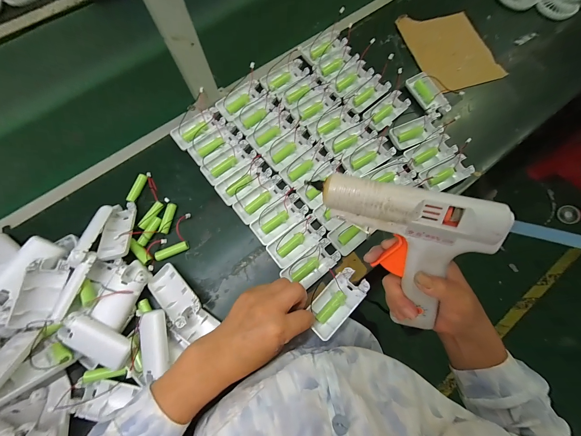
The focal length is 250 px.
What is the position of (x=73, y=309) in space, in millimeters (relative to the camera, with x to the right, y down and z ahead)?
(-294, 123, 332)

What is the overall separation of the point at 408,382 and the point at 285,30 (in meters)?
0.655

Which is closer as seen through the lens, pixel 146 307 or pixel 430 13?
pixel 146 307

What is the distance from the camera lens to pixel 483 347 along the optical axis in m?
0.281

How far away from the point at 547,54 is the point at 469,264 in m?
1.147

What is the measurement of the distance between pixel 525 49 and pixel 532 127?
0.172 metres

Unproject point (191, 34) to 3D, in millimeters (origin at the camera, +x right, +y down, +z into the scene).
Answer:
(-137, -253, 339)

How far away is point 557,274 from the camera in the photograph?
1.131m

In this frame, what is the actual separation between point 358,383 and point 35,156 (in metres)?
0.644

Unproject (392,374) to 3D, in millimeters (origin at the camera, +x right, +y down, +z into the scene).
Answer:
(106, 163, 256)

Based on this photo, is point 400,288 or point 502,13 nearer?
point 400,288

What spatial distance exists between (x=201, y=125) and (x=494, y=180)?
1.412 metres

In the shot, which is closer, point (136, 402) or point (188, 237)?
point (136, 402)

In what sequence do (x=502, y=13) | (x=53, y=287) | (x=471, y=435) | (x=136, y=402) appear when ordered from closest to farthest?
1. (x=471, y=435)
2. (x=136, y=402)
3. (x=53, y=287)
4. (x=502, y=13)

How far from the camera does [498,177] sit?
1200 millimetres

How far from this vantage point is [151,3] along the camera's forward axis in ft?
0.964

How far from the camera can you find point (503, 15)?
0.503 metres

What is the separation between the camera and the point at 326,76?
47.0cm

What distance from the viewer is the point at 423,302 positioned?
0.916 ft

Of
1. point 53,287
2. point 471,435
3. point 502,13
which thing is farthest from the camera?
point 502,13

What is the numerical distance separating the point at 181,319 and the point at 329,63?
516 millimetres

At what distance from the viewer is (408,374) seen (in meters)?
0.255

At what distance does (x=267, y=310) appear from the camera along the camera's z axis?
0.274 m
